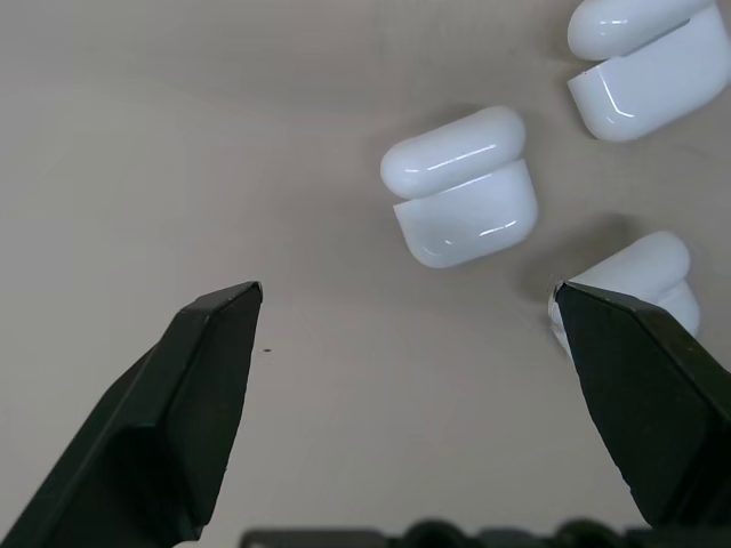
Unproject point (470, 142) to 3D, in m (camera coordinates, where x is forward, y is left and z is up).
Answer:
(0.136, -0.032, 0.041)

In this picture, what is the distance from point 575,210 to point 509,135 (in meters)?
0.038

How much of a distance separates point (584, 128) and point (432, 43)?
2.27 inches

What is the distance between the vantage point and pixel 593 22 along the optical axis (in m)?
0.129

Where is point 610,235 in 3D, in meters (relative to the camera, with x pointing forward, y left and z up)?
(0.155, -0.085, 0.014)

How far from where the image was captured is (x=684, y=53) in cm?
12.7

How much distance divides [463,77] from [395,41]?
0.083 ft

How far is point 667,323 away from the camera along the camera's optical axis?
0.074m

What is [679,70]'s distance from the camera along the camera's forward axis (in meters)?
0.128

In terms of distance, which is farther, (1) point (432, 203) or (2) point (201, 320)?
(1) point (432, 203)

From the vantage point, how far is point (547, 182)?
0.502 feet

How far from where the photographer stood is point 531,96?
0.147m

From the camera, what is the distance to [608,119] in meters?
0.140

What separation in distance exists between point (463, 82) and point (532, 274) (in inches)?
2.74

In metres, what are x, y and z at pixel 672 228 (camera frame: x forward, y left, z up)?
(0.154, -0.106, 0.016)

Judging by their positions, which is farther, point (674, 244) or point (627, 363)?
point (674, 244)

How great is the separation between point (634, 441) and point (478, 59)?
0.404 ft

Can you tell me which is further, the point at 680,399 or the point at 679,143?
the point at 679,143

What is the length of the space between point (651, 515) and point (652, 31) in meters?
0.125

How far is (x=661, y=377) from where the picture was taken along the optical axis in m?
0.068

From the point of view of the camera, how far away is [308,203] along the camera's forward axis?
156 millimetres
